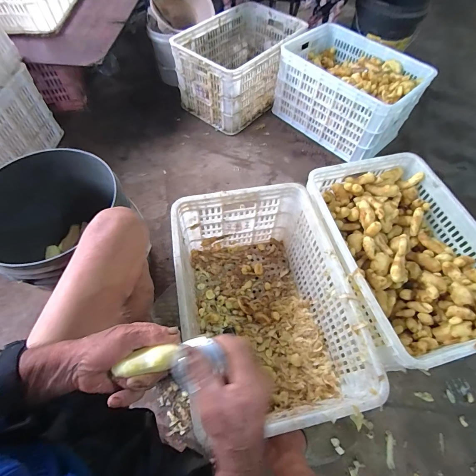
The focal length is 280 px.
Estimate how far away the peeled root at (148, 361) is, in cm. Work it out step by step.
Edge pixels: (111, 369), (175, 358)
Actual span ≈ 7.6 cm
Span in the image = √((175 - 111)² + (369 - 358)²) = 65 px
Depth = focal length · actual span / span in the image = 280 · 7.6 / 65 = 32.7 cm
